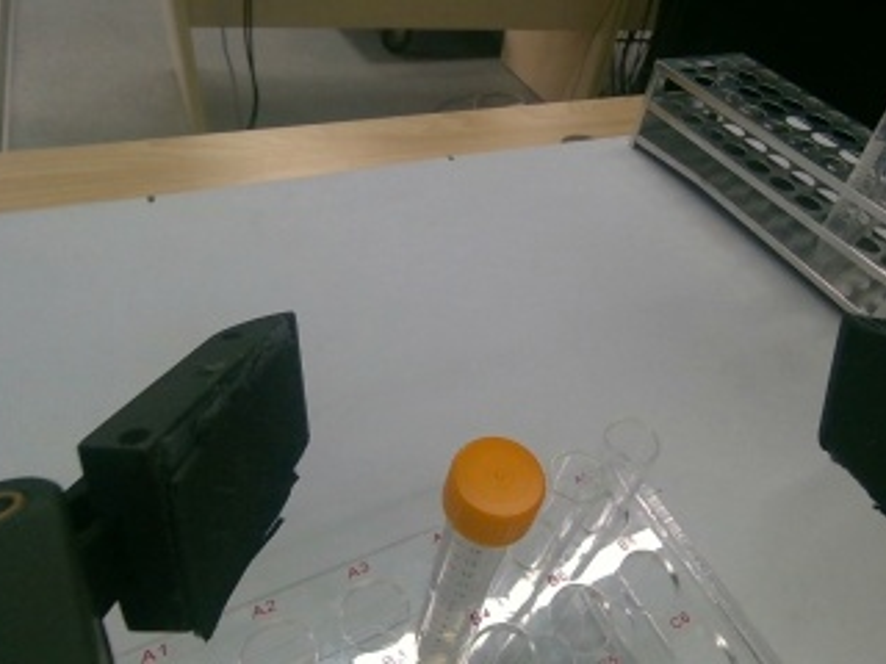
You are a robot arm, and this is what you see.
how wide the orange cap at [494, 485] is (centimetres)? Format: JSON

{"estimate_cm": 1.9}

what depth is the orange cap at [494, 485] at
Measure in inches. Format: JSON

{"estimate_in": 4.9}

